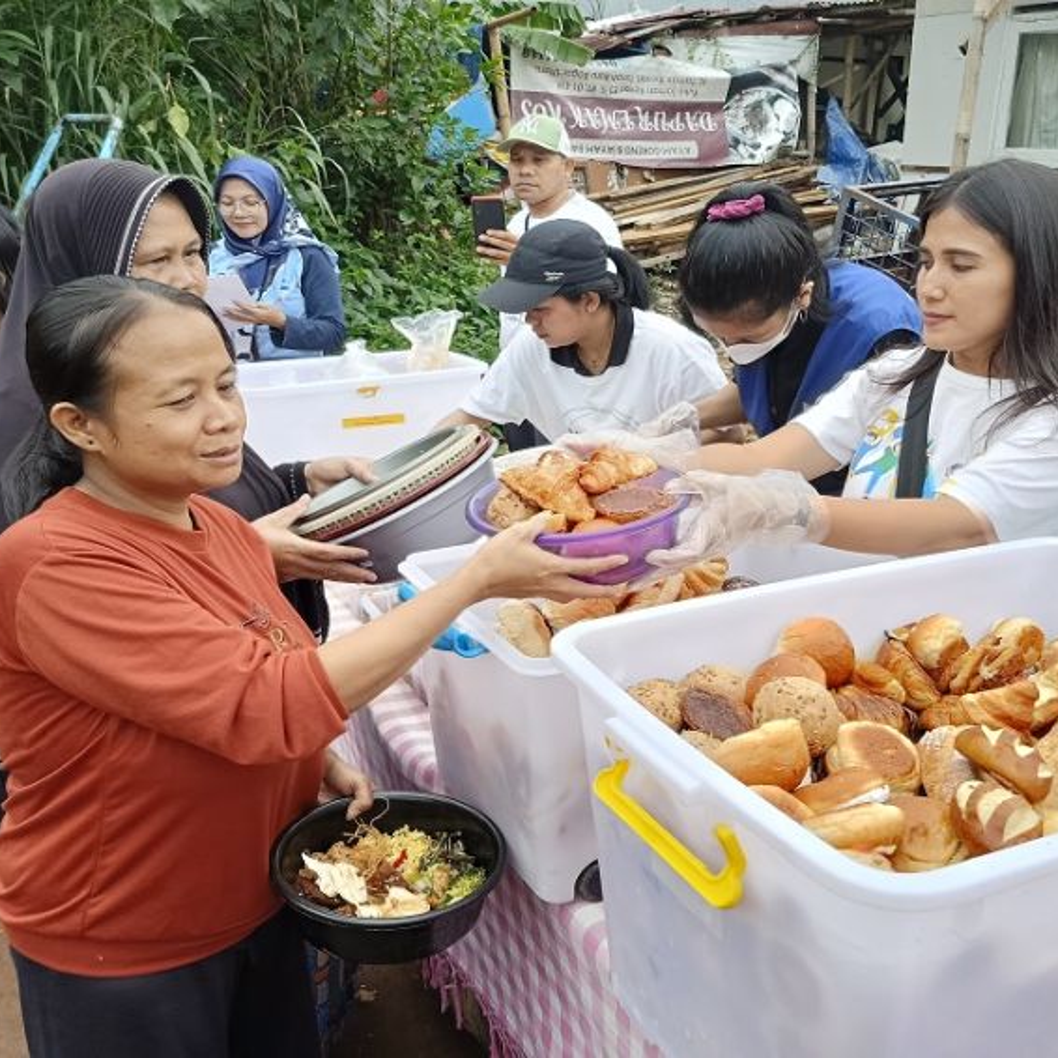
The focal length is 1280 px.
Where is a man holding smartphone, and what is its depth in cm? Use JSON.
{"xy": [537, 197], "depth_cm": 375.4}
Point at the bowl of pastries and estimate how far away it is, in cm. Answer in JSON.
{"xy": [587, 507], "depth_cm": 138.3}
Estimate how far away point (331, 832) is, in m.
1.45
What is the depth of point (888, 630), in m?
1.33
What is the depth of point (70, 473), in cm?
134.3
